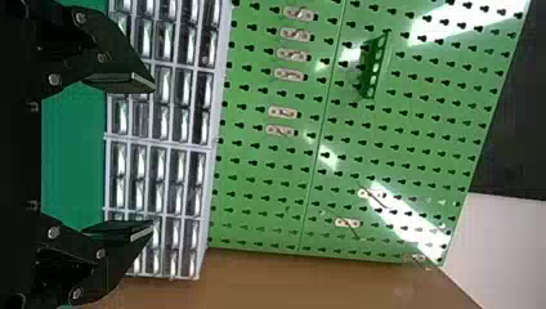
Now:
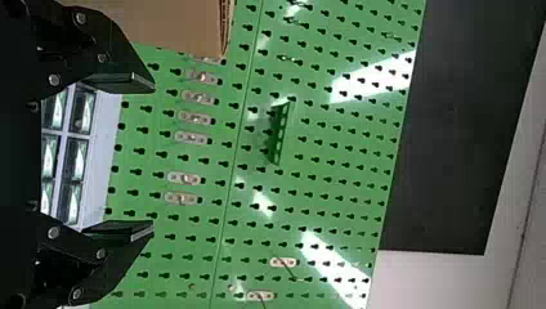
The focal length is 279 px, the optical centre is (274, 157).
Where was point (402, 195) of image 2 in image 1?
[501, 135]
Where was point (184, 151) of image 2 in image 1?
[283, 87]
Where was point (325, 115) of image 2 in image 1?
[422, 47]
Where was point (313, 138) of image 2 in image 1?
[407, 72]
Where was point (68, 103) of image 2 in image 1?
[197, 41]
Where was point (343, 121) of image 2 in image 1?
[441, 53]
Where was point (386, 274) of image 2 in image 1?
[473, 218]
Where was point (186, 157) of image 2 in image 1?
[284, 93]
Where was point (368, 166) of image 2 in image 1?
[466, 102]
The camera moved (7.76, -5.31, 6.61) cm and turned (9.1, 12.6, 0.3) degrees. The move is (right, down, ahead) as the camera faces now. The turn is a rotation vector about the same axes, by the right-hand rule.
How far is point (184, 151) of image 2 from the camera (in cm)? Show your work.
Same point in image 1: (283, 87)
Lens distortion: small
Without the rotation = (283, 87) rotated by (-9.1, -12.6, -0.3) degrees = (221, 132)
Shift in x = 221 − 184 = 37 px
Pixels from centre = 221 − 274 = -53 px
Depth = (focal length × move right − pixels from centre × move ahead) ÷ shift = (279 × 7.76 − (-53) × 6.61) ÷ 37 = (2165.04 − (-350.33)) ÷ 37 = 2515.37 ÷ 37 = 68.0 cm
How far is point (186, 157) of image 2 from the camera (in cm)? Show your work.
Same point in image 1: (284, 93)
Lens distortion: small
Without the rotation = (284, 93) rotated by (-9.1, -12.6, -0.3) degrees = (222, 138)
Shift in x = 222 − 186 = 36 px
Pixels from centre = 222 − 274 = -52 px
Depth = (focal length × move right − pixels from centre × move ahead) ÷ shift = (279 × 7.76 − (-52) × 6.61) ÷ 36 = (2165.04 − (-343.72)) ÷ 36 = 2508.76 ÷ 36 = 69.7 cm
